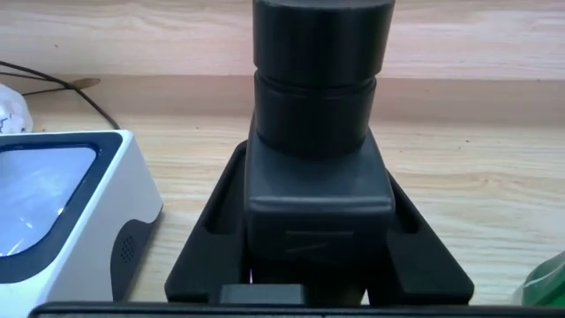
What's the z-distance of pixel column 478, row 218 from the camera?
About 20 centimetres.

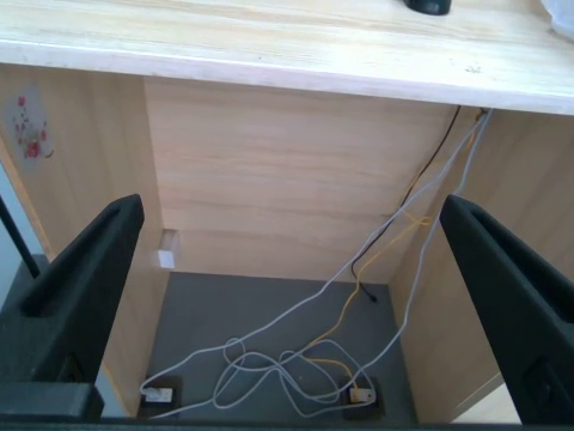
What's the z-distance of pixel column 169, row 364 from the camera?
About 110 centimetres.

